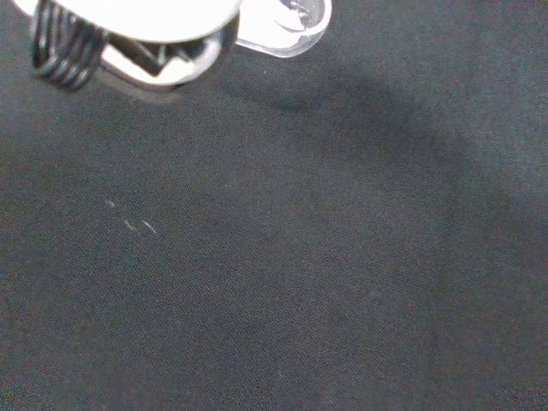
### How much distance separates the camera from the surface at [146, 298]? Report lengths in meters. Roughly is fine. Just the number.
0.16

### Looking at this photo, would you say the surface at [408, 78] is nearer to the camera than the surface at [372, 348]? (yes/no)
No

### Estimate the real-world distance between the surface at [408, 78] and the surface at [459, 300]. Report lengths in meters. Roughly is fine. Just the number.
0.09

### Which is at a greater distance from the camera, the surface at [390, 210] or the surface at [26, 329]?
surface at [390, 210]

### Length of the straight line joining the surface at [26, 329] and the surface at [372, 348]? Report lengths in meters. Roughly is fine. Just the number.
0.10

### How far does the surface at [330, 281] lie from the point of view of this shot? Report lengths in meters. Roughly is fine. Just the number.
0.17

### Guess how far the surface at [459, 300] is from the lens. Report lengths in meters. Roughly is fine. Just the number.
0.17

